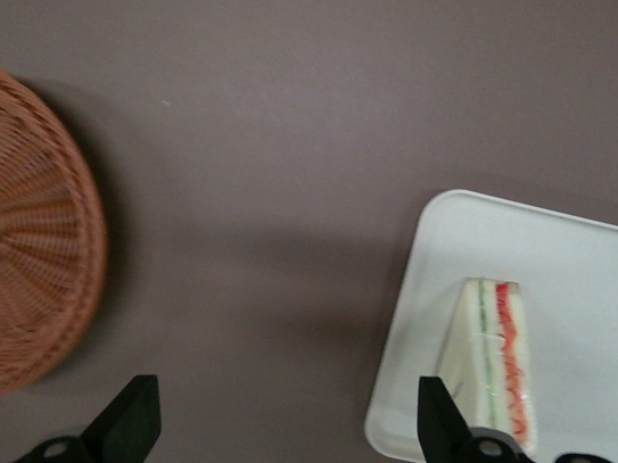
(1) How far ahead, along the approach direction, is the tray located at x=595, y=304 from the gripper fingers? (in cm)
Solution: Looks like 24 cm.
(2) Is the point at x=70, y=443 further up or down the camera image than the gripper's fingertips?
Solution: The point at x=70, y=443 is further down in the camera image.
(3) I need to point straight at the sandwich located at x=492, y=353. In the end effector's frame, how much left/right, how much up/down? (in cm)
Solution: It's 14 cm right and 7 cm down in the gripper's frame.
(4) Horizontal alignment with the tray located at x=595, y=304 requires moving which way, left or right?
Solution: Confirmed: right.
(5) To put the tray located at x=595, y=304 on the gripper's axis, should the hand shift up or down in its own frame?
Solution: In the gripper frame, the vertical direction toward the tray located at x=595, y=304 is down.
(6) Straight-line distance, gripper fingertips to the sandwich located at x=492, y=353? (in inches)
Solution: I'd put it at 9 in.
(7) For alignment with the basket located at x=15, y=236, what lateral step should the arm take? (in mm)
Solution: About 263 mm left.
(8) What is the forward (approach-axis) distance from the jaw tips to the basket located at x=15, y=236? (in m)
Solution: Close to 0.24 m.
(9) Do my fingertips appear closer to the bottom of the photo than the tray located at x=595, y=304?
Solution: Yes.
